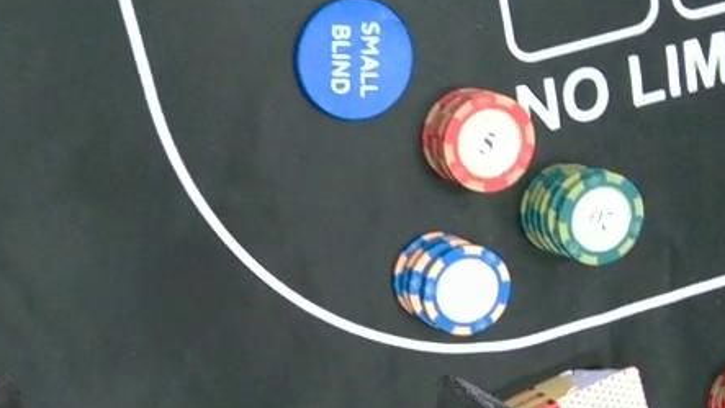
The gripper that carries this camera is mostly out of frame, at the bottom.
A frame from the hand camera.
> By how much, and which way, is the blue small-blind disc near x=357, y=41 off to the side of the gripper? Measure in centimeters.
right by 4.6 cm
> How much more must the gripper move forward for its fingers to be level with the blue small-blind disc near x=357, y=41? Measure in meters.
0.179 m
